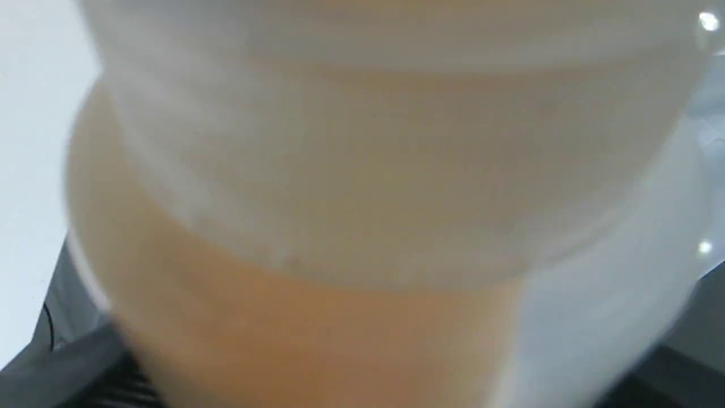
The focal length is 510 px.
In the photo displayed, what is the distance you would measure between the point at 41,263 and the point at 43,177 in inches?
5.68

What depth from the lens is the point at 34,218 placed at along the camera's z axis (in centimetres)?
44.3

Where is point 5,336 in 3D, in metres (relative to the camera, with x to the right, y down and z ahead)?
(-0.381, 0.154, 0.540)

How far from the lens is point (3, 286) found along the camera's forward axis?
1.544 ft

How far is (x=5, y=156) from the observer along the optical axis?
34.7 centimetres

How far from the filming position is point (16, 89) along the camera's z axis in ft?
1.024

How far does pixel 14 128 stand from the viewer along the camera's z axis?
33.7cm

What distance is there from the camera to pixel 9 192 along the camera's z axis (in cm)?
38.1

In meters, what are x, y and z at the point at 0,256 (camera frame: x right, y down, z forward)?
(-0.308, 0.055, 0.431)

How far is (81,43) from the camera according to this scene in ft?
1.126

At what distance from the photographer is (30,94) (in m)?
0.328

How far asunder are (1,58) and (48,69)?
0.149ft

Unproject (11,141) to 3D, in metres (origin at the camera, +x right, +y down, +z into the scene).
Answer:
(-0.236, -0.034, 0.341)

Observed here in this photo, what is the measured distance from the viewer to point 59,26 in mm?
312
